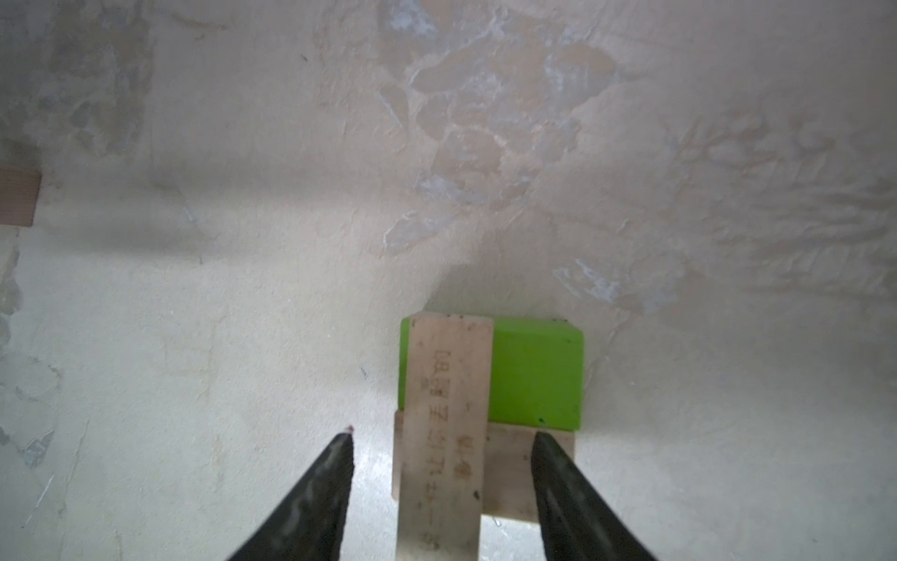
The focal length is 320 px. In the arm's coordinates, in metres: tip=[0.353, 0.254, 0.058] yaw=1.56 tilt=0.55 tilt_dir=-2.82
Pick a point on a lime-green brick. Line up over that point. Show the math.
Lime-green brick: pixel (534, 374)
Spot straight below the gripper: (440, 456)
Error right in the image ≈ 0.029 m
Error up in the image ≈ 0.021 m
Image right, in the arm's axes = (cos(yaw), sin(yaw)) = (cos(1.56), sin(1.56)) = (0.011, 1.000)
Image up, in the arm's axes = (-sin(yaw), cos(yaw)) = (-1.000, 0.011)
Move = error right × image right + error up × image up = 0.029 × (0.011, 1.000) + 0.021 × (-1.000, 0.011) = (-0.021, 0.029) m
Goal = tip + move = (0.353, 0.254) + (-0.021, 0.029) = (0.332, 0.283) m
Distance to move = √((-0.021)² + 0.029²) = 0.036 m
Lined up before the move (within 0.02 m)? 0.036 ≥ 0.02, so no
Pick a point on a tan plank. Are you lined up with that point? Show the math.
Tan plank: pixel (446, 413)
Spot straight below the gripper: (440, 456)
Error right in the image ≈ 0.003 m
Error up in the image ≈ 0.013 m
Image right, in the arm's axes = (cos(yaw), sin(yaw)) = (cos(1.56), sin(1.56)) = (0.011, 1.000)
Image up, in the arm's axes = (-sin(yaw), cos(yaw)) = (-1.000, 0.011)
Move = error right × image right + error up × image up = 0.003 × (0.011, 1.000) + 0.013 × (-1.000, 0.011) = (-0.013, 0.003) m
Goal = tip + move = (0.353, 0.254) + (-0.013, 0.003) = (0.340, 0.257) m
Distance to move = √((-0.013)² + 0.003²) = 0.013 m
Lined up (within 0.02 m)? 0.013 < 0.02, so yes
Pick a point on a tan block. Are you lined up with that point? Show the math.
Tan block: pixel (509, 466)
Spot straight below the gripper: (440, 456)
Error right in the image ≈ 0.021 m
Error up in the image ≈ -0.007 m
Image right, in the arm's axes = (cos(yaw), sin(yaw)) = (cos(1.56), sin(1.56)) = (0.011, 1.000)
Image up, in the arm's axes = (-sin(yaw), cos(yaw)) = (-1.000, 0.011)
Move = error right × image right + error up × image up = 0.021 × (0.011, 1.000) + (-0.007) × (-1.000, 0.011) = (0.007, 0.021) m
Goal = tip + move = (0.353, 0.254) + (0.007, 0.021) = (0.360, 0.275) m
Distance to move = √(0.007² + 0.021²) = 0.022 m
Lined up (within 0.02 m)? 0.022 ≥ 0.02, so no
